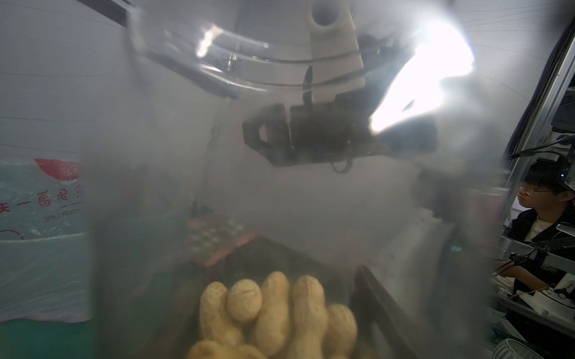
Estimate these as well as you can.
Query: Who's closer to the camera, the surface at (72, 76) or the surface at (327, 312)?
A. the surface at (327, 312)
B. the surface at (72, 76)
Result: A
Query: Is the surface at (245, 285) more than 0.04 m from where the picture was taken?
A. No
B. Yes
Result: B
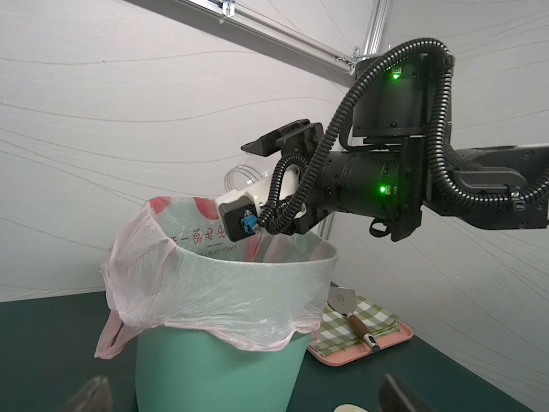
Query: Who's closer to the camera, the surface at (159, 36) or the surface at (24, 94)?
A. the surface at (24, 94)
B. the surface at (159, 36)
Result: A
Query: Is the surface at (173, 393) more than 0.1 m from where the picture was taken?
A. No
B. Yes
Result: B
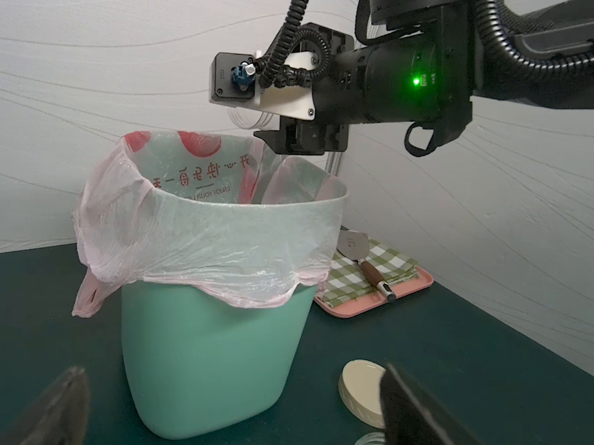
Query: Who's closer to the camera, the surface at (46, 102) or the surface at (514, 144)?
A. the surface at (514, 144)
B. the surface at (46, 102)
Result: B
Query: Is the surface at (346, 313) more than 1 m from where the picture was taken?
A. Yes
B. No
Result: B
